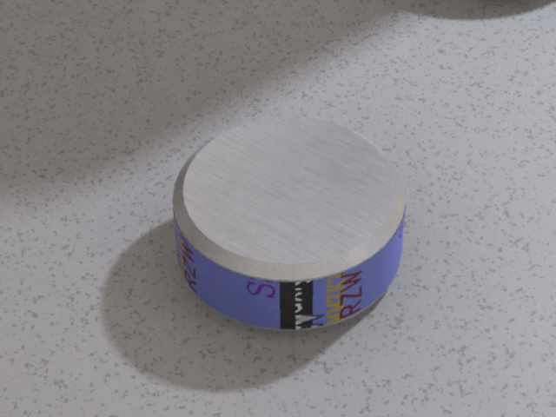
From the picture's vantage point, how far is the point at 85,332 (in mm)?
516

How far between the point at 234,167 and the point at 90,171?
0.078 metres

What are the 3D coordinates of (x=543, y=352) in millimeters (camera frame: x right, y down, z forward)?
(94, 51, 507)

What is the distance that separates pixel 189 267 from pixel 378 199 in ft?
0.237

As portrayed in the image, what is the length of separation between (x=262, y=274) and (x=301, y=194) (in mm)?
39

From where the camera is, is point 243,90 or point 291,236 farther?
point 243,90

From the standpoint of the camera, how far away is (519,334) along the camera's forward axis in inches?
20.19

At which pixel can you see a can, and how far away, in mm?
(289, 223), 505 mm

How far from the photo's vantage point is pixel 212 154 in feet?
1.742

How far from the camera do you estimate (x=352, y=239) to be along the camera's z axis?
0.499 m

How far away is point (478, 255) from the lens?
54.1 centimetres

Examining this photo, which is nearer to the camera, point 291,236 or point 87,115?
point 291,236

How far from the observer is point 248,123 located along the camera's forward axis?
0.543 metres

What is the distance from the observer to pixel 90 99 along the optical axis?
0.608 m

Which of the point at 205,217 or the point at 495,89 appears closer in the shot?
the point at 205,217

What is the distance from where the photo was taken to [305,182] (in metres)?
0.520

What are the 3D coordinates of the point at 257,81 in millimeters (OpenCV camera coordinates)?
(-9, -55, 616)

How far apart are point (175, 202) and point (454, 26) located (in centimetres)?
18.8
